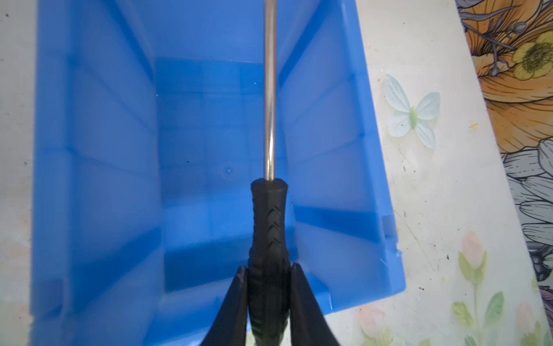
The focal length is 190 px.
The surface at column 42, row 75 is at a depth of 7 cm.
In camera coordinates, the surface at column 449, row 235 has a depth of 26 cm.
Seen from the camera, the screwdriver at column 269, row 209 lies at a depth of 8 cm.
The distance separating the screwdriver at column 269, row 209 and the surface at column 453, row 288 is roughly 33 cm.
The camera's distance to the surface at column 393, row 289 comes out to 10 cm.
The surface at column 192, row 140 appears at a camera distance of 19 cm.
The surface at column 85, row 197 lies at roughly 8 cm from the camera.
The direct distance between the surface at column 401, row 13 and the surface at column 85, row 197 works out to 42 cm.
